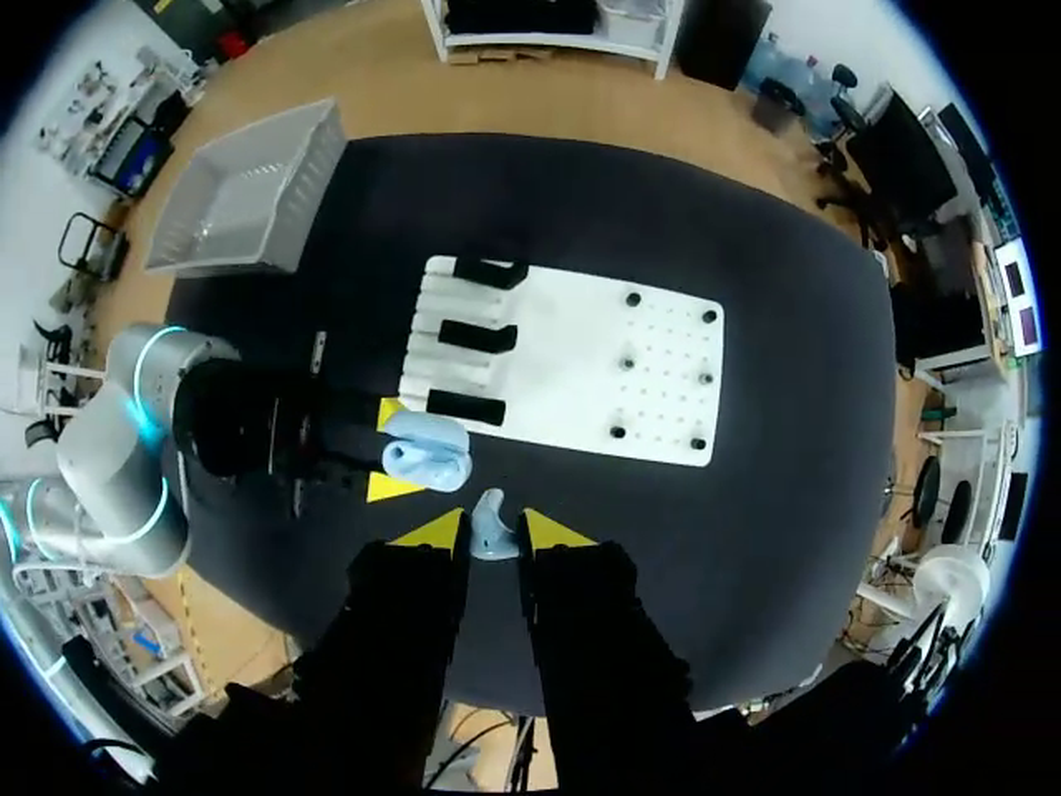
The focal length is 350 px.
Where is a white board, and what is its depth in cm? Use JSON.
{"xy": [599, 365], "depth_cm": 30.1}
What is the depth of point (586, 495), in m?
0.297
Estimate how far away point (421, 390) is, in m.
0.313
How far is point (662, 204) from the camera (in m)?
0.314
